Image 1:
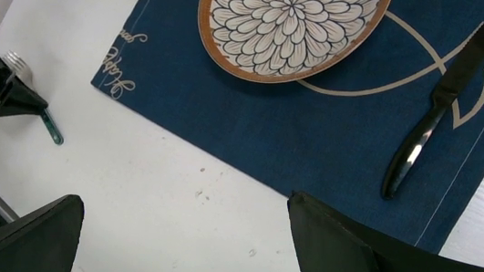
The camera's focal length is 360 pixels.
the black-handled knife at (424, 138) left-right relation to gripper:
Right
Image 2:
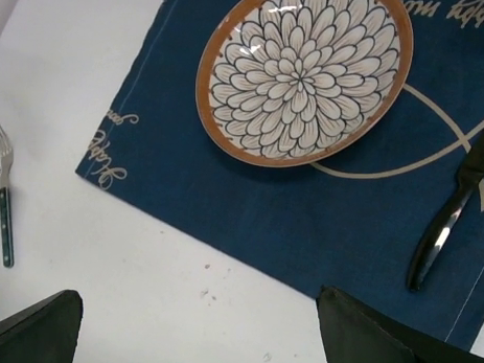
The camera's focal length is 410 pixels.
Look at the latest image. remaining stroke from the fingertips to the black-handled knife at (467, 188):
164 mm
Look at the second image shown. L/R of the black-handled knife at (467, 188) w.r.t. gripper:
Right
